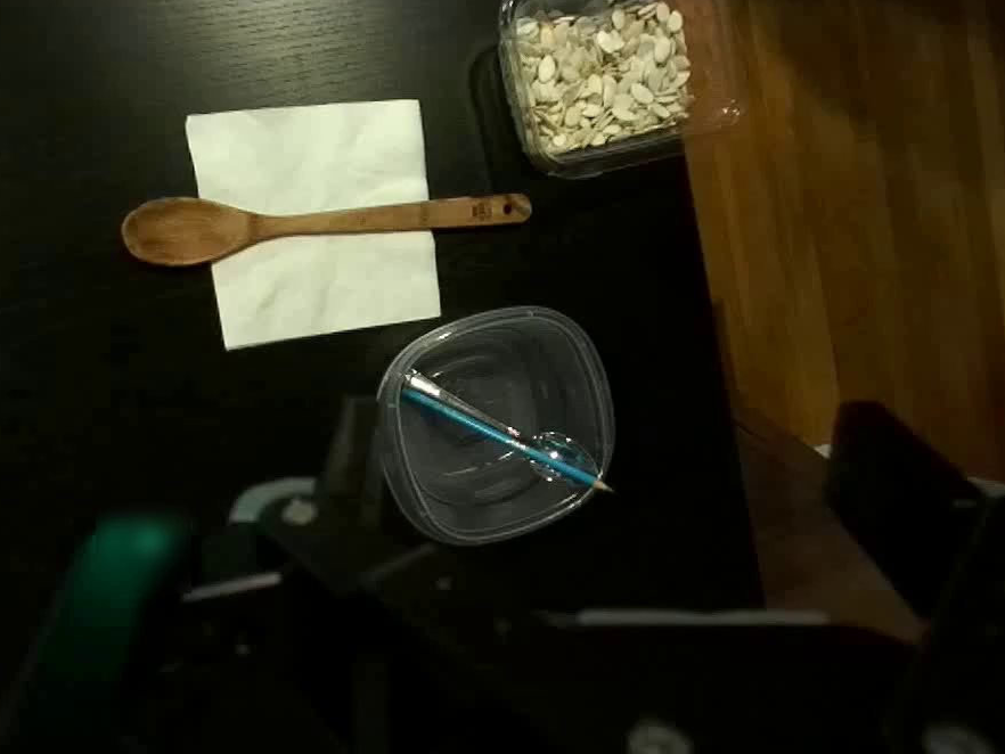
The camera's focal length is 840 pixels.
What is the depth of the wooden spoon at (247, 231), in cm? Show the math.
Actual size ≈ 24.7 cm
Edges: (121, 233), (464, 228)
Size in the image = √((464 - 121)² + (233 - 228)²) = 343 px
Distance = focal length · actual size / size in the image = 840 · 24.7 / 343 = 60.5 cm
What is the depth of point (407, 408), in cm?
62.9
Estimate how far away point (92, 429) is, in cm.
57.7
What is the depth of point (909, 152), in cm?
159.7
